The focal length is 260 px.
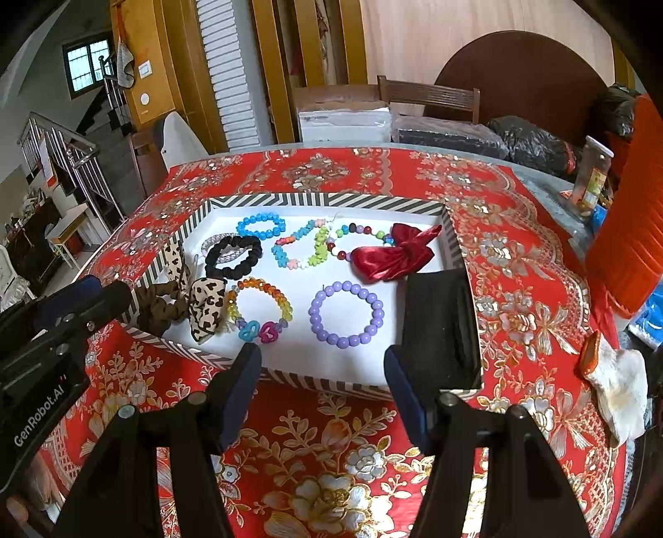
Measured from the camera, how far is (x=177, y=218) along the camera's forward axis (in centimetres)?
40.0

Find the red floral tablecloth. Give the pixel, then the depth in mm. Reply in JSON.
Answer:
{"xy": [331, 447], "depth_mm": 153}

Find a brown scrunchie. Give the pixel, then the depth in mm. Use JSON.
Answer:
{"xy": [159, 308], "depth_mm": 211}

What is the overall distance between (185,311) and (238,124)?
1.142 metres

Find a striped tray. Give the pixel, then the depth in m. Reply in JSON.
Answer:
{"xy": [323, 200], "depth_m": 0.311}

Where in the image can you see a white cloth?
(622, 385)

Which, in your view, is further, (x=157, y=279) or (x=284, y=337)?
(x=157, y=279)

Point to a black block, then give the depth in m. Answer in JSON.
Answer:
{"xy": [439, 323], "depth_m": 0.167}

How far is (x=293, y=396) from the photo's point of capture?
18.2 cm

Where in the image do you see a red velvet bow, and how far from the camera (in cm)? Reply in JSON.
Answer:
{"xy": [393, 252], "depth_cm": 24.8}

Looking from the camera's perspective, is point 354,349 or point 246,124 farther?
point 246,124

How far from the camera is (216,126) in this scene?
1004mm

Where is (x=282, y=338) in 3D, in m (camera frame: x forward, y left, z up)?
(0.216, 0.033, -0.048)

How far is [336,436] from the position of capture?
0.158m

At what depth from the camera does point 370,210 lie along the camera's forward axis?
306 mm

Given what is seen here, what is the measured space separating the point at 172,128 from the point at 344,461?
129.5 centimetres

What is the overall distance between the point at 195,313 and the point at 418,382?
21.2cm

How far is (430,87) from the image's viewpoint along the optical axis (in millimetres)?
641

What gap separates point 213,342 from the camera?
0.217 meters

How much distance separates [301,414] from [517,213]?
42.5 centimetres

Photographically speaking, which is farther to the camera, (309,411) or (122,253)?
(122,253)

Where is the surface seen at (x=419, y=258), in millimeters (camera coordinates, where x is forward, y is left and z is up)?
(215, -89, 22)

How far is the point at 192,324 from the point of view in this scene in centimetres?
22.3
